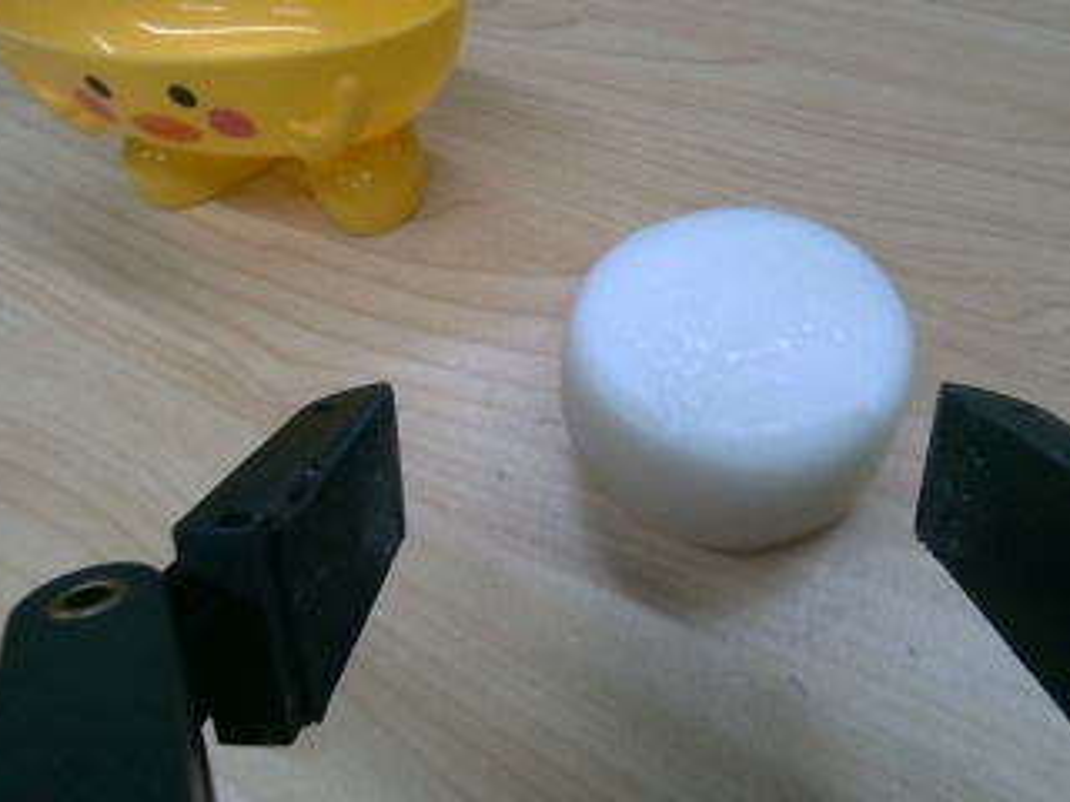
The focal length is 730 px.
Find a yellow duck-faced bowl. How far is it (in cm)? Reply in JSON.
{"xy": [229, 91], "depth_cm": 15.5}
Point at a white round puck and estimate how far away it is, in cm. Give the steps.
Location: (740, 369)
Opposite edges: (568, 320), (895, 429)
Span in pixels = sqrt((895 - 568)^2 + (429 - 320)^2) = 345 px
Actual span ≈ 6.0 cm
Distance from the camera = focal length * actual span / span in pixels = 730 * 6.0 / 345 = 12.7 cm
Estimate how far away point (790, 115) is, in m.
0.221
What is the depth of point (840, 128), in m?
0.217
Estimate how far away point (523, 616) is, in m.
0.140
